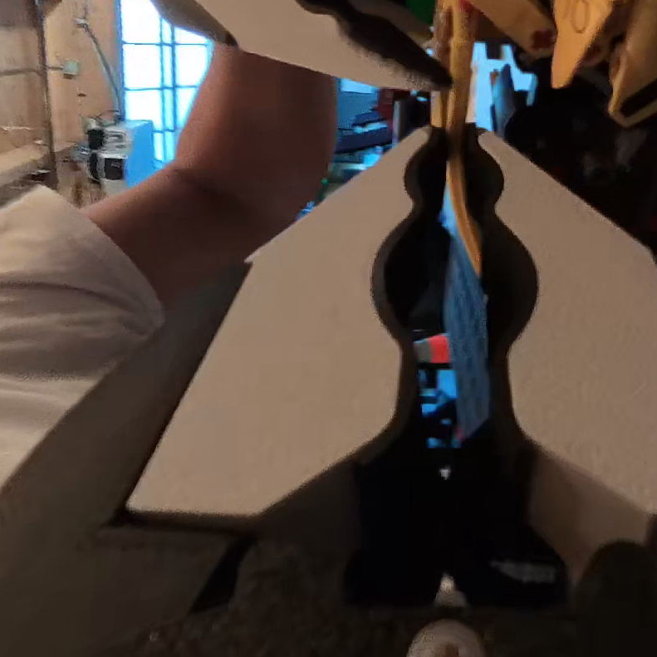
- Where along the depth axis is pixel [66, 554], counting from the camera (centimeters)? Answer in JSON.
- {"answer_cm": 7.1}
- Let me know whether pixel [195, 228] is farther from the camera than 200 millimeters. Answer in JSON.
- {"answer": true}
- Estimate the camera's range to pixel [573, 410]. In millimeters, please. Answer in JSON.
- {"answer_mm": 72}
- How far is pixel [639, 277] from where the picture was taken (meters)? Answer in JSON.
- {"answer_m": 0.086}
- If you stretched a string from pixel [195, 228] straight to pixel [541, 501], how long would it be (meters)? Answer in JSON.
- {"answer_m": 0.397}
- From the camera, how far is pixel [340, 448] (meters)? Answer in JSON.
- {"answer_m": 0.074}
